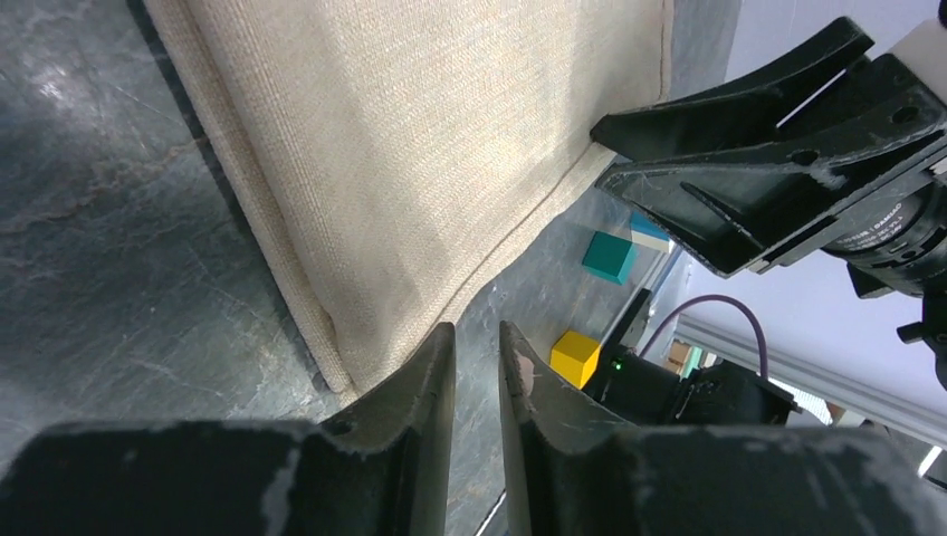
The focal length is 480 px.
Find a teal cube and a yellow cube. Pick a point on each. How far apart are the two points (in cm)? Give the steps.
Teal cube: pixel (610, 256), depth ≈ 31.2 cm
Yellow cube: pixel (573, 360), depth ≈ 32.3 cm
Offset across the image ≈ 7.2 cm
Depth offset = 32.3 − 31.2 = 1.1 cm
Distance = √(offset across the image² + depth offset²) = √(7.2² + 1.1²) = 7.3 cm
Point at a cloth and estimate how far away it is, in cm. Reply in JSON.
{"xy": [399, 114], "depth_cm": 13.9}
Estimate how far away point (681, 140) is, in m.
0.24
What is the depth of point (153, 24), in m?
0.09
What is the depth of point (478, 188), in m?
0.18
